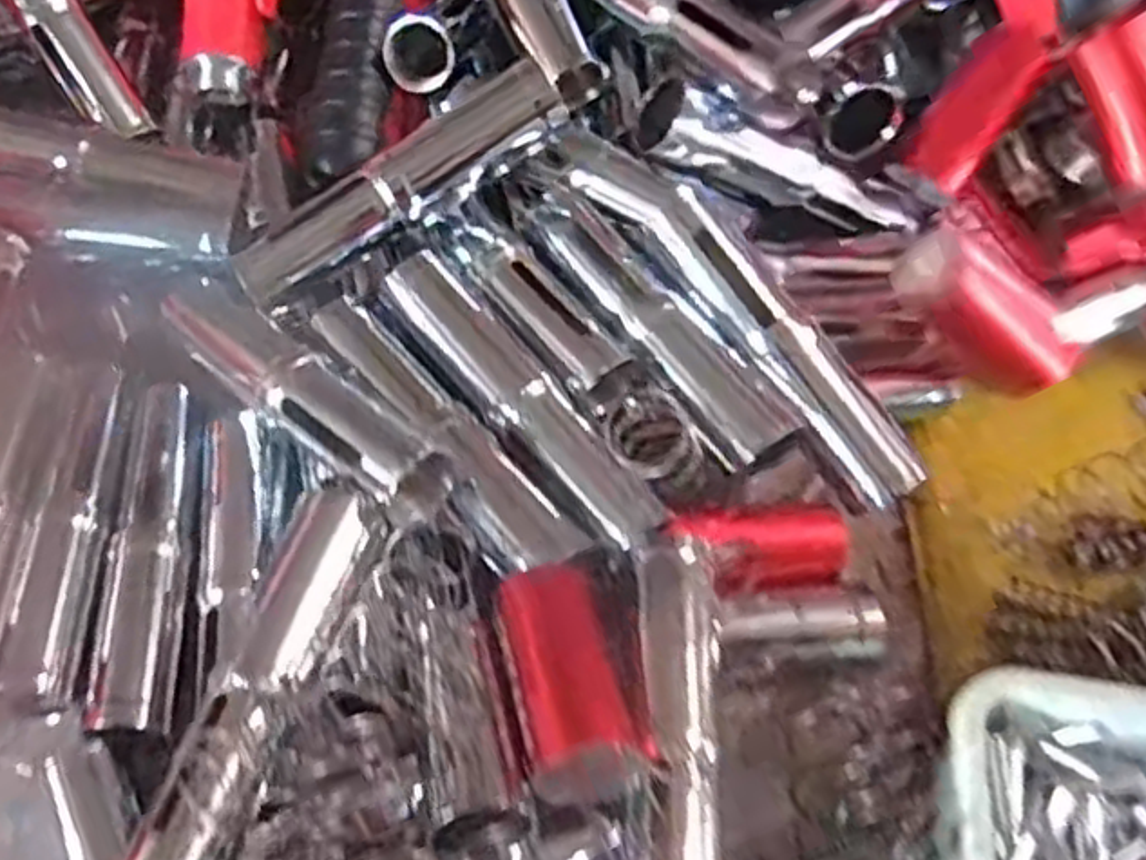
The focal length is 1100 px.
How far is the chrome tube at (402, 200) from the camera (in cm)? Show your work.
Edges: (245, 293), (555, 81)
True span ≈ 12.9 cm
Span in pixels = sqrt((555 - 245)^2 + (293 - 81)^2) = 376 px
Distance from the camera = focal length * true span / span in pixels = 1100 * 12.9 / 376 = 37.7 cm
